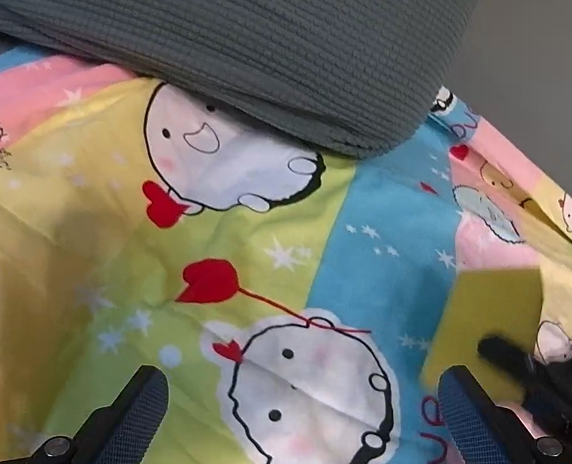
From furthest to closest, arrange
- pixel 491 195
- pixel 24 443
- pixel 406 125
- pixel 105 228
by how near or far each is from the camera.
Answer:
pixel 491 195
pixel 406 125
pixel 105 228
pixel 24 443

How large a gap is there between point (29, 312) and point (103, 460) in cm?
13.4

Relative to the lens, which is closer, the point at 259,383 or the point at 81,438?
the point at 81,438

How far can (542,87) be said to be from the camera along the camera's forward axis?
0.394 metres

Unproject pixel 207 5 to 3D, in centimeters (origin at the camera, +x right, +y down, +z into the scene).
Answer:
(-5.7, -16.1, 22.5)

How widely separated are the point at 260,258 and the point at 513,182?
15.74 inches

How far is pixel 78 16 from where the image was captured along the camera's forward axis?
22.3 cm

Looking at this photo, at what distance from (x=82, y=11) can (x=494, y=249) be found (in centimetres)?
43.5

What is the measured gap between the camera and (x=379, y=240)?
0.289 metres

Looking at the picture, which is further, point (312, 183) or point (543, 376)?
point (312, 183)

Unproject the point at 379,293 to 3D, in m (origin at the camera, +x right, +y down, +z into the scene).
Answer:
(0.065, 0.043, 0.254)

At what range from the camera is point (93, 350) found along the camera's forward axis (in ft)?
0.564

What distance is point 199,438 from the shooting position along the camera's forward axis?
154mm

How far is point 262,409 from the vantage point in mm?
172

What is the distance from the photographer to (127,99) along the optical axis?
0.253 metres

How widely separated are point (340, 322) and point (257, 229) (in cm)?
8.2

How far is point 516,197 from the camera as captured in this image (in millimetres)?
465
